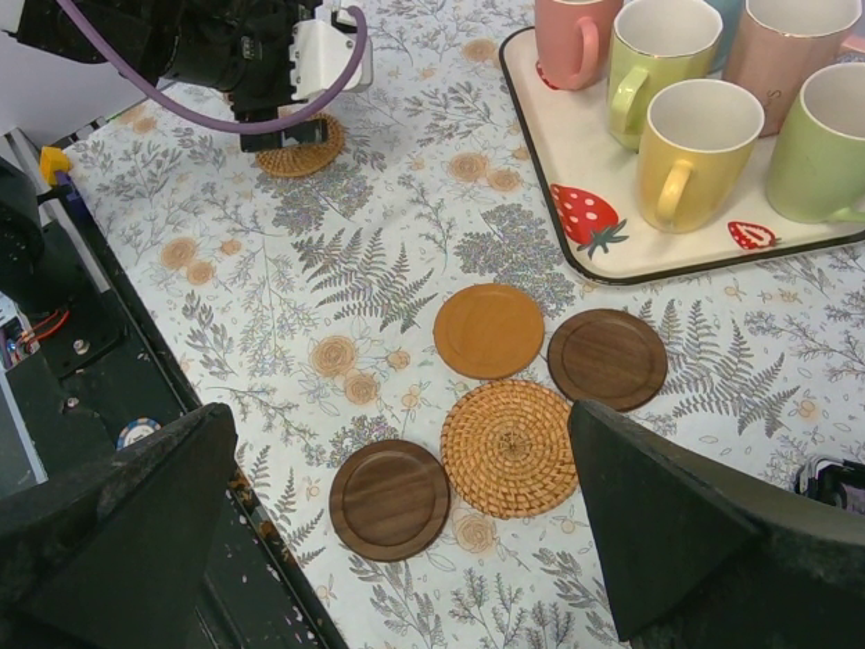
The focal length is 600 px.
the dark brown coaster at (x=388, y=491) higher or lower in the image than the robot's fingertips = Lower
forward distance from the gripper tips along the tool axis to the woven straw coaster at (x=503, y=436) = 6.0 inches
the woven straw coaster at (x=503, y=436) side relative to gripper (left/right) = Right
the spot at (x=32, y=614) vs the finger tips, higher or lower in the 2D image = Lower
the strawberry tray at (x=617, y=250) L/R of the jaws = Right
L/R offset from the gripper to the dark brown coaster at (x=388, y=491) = 0.4 inches to the left
